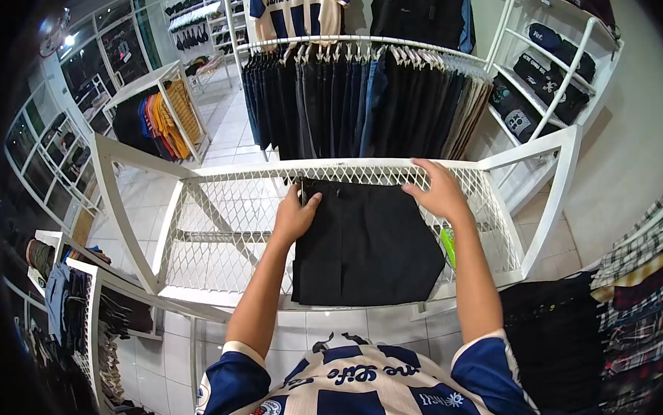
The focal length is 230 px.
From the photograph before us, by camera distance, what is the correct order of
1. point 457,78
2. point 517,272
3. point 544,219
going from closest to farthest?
point 544,219 → point 517,272 → point 457,78

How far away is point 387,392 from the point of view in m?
0.236

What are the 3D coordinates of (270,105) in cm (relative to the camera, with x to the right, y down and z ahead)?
(-34.5, -56.0, 115.9)

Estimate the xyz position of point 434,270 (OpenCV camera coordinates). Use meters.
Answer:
(0.205, 0.127, 0.418)

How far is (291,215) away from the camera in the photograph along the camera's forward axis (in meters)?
0.418

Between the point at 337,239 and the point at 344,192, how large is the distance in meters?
0.117

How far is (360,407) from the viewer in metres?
0.214

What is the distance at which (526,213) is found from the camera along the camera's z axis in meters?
1.631

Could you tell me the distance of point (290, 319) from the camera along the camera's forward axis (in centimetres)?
136.2

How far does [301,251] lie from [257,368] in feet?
0.768

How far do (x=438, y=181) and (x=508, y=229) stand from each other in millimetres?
337

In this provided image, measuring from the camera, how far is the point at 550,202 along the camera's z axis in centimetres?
32.8

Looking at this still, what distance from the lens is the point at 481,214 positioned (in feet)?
1.723

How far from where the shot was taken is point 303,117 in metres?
1.304

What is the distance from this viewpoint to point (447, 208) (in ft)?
1.164

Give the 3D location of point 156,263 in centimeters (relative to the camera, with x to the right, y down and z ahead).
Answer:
(-46.5, 14.0, 46.5)

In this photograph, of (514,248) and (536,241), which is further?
(514,248)

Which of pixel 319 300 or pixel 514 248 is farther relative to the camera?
pixel 514 248

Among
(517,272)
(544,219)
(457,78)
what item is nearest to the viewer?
(544,219)

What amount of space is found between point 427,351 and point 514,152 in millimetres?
1358

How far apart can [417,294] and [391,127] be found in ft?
3.780

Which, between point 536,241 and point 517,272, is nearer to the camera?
point 536,241

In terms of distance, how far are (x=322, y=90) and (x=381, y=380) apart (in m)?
1.250
